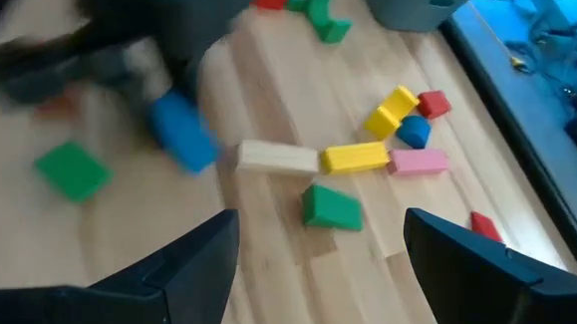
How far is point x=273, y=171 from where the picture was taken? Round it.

approximately 29 centimetres

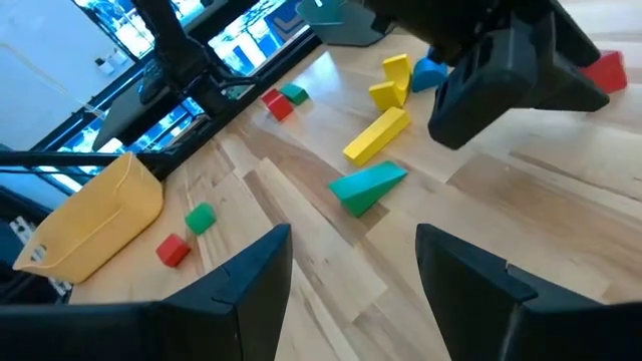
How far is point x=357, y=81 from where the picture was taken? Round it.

approximately 46 centimetres

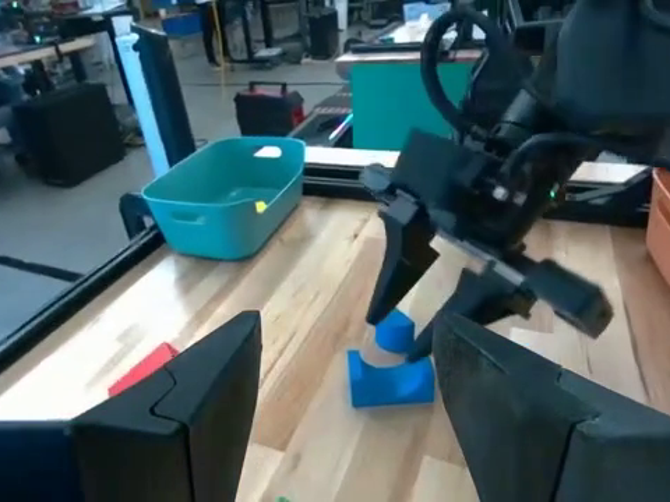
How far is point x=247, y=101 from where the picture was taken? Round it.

approximately 312 centimetres

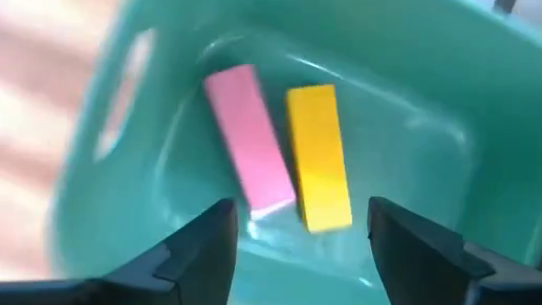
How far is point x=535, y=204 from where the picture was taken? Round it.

approximately 17 centimetres

